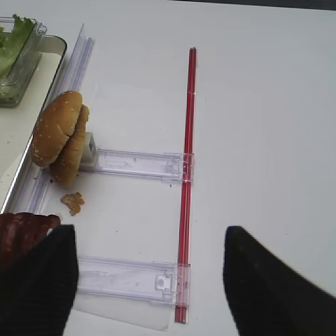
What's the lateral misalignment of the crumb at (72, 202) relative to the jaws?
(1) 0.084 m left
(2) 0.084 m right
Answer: 1
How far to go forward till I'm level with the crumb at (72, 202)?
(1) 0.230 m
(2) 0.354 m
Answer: 1
